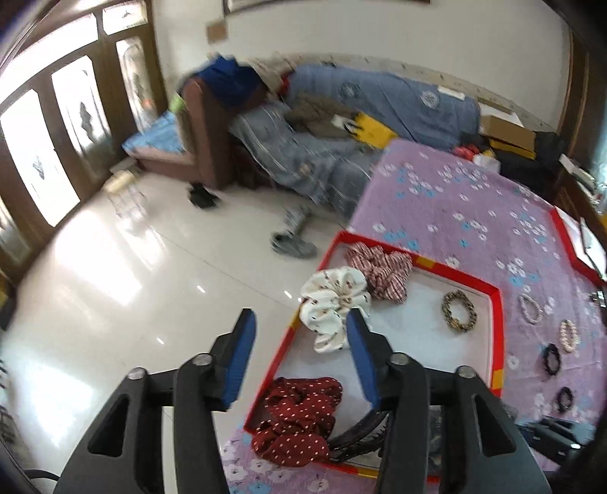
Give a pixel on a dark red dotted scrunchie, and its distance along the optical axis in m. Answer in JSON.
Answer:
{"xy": [299, 417], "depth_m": 0.155}

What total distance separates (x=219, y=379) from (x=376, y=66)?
79.81 inches

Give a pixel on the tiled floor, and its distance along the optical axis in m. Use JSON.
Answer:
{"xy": [132, 266], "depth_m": 1.334}

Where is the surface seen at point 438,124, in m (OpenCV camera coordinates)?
(0.902, -0.854, 1.180)

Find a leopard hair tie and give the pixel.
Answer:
(458,311)

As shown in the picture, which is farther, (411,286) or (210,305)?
(210,305)

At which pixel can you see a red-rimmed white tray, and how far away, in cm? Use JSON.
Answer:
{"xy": [497, 315], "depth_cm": 23.2}

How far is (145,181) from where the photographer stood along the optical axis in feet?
6.716

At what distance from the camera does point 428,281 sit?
0.935 ft

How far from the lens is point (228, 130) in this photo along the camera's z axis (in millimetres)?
1431

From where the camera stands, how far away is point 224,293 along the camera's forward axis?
46.95 inches

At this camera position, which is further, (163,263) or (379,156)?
(163,263)

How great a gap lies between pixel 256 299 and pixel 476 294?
3.399ft

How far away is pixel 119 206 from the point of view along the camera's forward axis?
70.92 inches

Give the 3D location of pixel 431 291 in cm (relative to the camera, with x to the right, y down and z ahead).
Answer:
(17.3, 5.0, 27.5)

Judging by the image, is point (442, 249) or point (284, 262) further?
point (284, 262)

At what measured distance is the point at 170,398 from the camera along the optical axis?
0.061 meters

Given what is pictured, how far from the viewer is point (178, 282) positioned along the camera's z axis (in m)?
1.245

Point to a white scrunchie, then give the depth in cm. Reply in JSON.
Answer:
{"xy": [334, 300], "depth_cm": 23.3}

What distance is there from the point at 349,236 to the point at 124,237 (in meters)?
1.970

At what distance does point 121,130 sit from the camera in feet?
6.653

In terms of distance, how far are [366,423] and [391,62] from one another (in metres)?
2.018

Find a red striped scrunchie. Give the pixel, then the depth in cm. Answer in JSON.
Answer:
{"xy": [383, 267], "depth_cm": 26.3}
